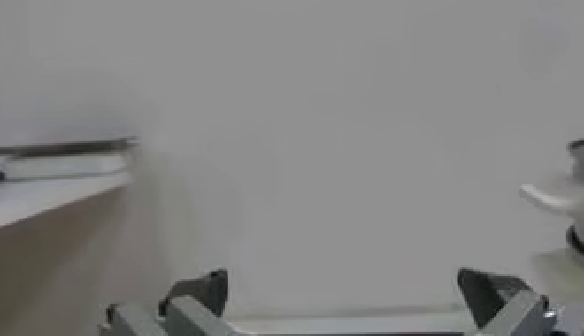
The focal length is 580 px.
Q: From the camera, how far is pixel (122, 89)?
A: 738 mm
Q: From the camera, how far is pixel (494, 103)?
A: 690 mm
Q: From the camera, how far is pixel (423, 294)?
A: 730 mm
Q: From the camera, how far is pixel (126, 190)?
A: 756 mm
